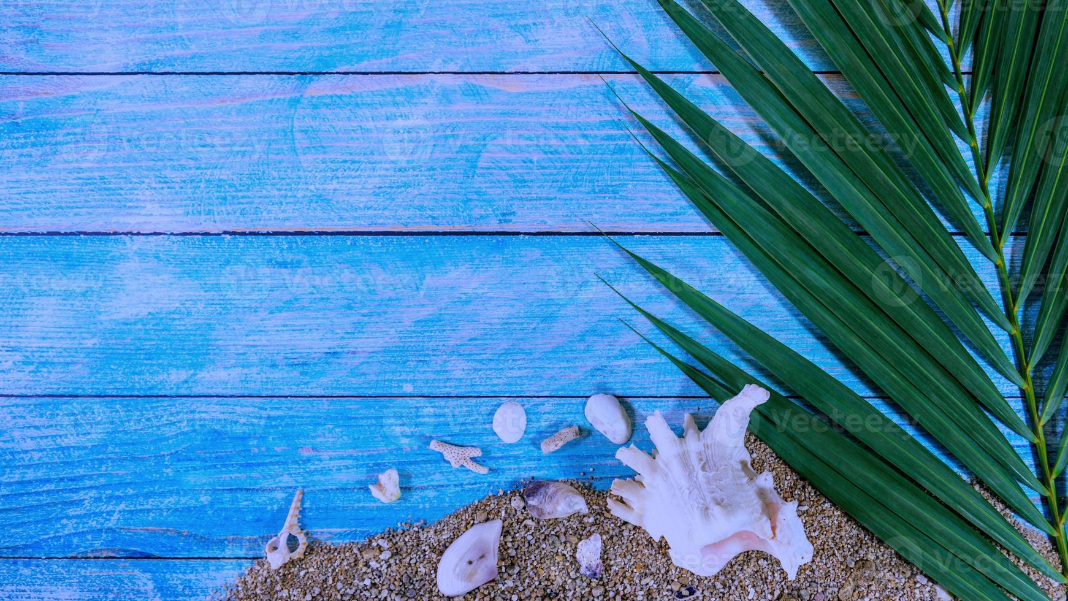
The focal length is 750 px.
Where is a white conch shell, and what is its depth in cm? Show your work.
Position in the image: (710, 493)
Edge pixels: (629, 446), (808, 559)
Span in pixels = sqrt((808 - 629)^2 + (559 - 446)^2) = 212 px
True span: about 11.8 cm
Depth = focal length * true span / span in pixels = 750 * 11.8 / 212 = 41.7 cm
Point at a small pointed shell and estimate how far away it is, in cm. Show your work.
Position in the image: (287, 537)
Edge pixels: (276, 569), (303, 491)
Span in pixels = sqrt((303 - 276)^2 + (569 - 491)^2) = 83 px
True span: about 5.1 cm
Depth = focal length * true span / span in pixels = 750 * 5.1 / 83 = 46.1 cm
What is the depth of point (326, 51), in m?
0.462
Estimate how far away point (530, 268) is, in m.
0.466
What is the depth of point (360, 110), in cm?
46.2
